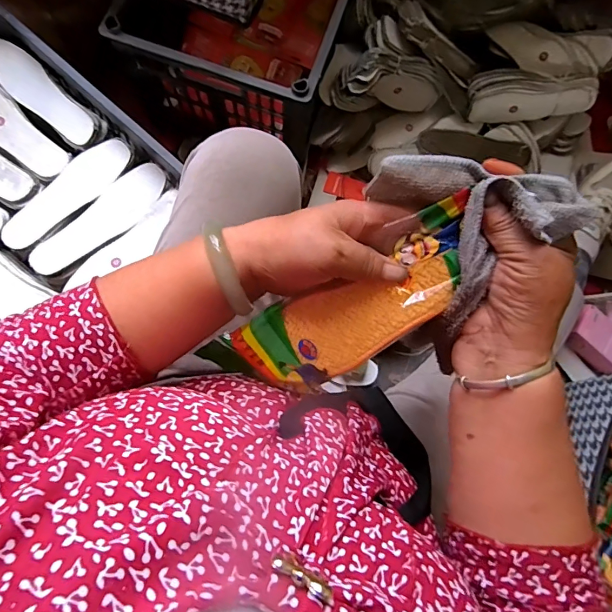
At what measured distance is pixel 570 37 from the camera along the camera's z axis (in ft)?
2.76

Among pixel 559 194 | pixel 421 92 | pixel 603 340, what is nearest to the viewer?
pixel 559 194

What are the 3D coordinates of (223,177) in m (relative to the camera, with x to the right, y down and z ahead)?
(-0.080, -0.125, 0.410)

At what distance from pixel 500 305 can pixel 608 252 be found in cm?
79.2

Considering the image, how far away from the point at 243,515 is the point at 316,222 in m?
0.17

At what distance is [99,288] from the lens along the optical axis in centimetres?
29.7

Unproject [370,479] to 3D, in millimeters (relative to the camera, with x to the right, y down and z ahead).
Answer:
(42, 113, 280)

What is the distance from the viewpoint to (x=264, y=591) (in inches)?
7.02

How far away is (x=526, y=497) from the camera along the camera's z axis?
0.896 feet

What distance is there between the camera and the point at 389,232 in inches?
11.60

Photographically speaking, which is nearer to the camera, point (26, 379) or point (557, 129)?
point (26, 379)

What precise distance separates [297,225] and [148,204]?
0.44m

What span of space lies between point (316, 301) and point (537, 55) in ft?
2.79

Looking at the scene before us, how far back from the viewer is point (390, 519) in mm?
253

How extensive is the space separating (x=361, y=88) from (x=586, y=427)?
63.3 centimetres

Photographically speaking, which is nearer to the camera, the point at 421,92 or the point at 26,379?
the point at 26,379

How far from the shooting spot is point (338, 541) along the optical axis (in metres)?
0.22

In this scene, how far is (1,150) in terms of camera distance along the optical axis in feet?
2.15

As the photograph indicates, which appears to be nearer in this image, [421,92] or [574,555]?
[574,555]

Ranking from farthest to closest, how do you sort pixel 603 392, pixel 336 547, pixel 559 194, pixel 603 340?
pixel 603 340
pixel 603 392
pixel 559 194
pixel 336 547

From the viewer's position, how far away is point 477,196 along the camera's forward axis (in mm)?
267

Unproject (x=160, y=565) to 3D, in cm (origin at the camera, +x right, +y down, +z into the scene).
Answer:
(-6.0, 10.6, 17.7)

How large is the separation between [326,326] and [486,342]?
0.11 meters
